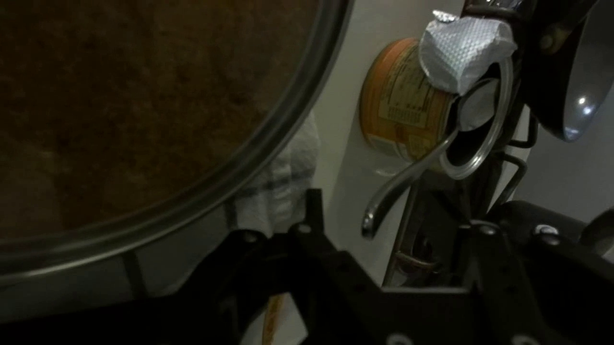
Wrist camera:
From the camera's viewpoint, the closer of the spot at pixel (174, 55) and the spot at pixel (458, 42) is the spot at pixel (174, 55).
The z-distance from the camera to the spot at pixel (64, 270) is 3 in.
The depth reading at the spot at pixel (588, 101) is 14 in.
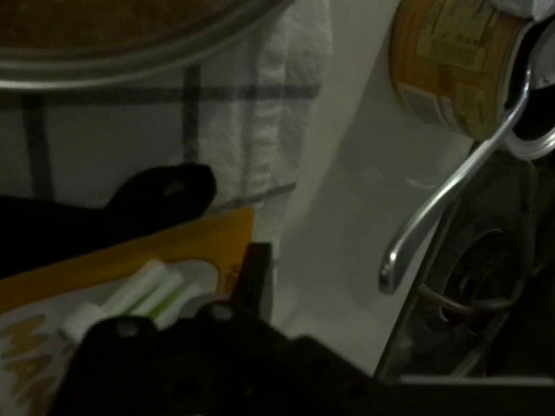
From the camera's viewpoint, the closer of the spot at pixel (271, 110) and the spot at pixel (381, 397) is the spot at pixel (381, 397).
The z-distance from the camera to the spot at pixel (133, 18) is 5 in.
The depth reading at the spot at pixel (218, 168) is 6 in.
